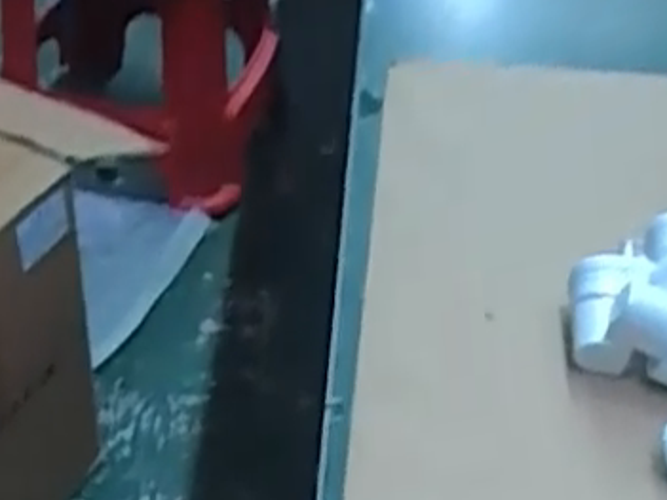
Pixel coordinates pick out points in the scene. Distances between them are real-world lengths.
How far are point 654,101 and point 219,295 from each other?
977 mm

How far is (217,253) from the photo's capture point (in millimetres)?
1660

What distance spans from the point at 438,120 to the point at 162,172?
3.516 ft

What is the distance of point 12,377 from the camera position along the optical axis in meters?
1.144

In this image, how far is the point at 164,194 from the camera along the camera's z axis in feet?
5.638

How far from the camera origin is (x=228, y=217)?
1.694 m

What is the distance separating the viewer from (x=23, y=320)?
112.4 centimetres

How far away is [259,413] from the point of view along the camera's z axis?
56.38 inches

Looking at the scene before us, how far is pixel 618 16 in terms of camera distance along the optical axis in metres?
0.895

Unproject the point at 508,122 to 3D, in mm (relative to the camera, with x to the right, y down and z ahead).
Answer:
(92, -67, 674)

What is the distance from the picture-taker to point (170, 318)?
155.8cm

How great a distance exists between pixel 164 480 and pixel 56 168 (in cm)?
39.7

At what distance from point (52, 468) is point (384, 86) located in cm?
75.1

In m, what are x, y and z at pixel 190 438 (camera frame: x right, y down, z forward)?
(-0.163, 0.214, 1.377)

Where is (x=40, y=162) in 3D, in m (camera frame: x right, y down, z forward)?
(-0.277, -0.082, 1.146)

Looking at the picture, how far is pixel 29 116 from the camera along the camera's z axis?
3.904 ft

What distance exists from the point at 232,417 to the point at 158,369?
117 millimetres
